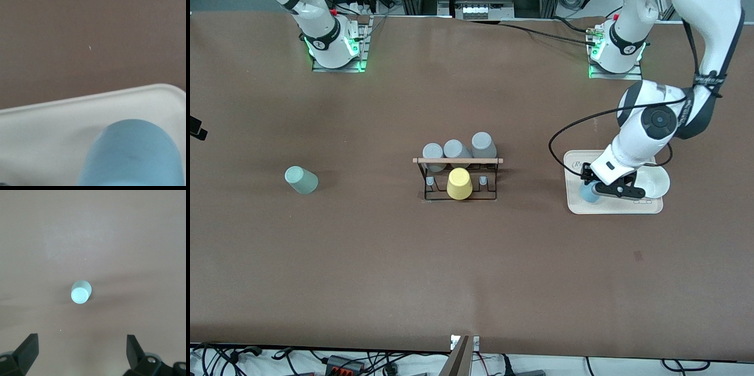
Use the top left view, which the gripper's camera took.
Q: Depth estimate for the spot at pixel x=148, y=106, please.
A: 275 mm
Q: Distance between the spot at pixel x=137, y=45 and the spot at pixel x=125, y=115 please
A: 66 mm
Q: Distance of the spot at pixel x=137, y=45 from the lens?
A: 274 mm
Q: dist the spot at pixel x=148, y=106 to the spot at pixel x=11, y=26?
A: 146 mm
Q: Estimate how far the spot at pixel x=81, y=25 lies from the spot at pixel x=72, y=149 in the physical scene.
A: 117 mm
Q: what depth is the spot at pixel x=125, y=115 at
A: 279 mm
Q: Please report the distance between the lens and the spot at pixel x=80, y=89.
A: 286 mm
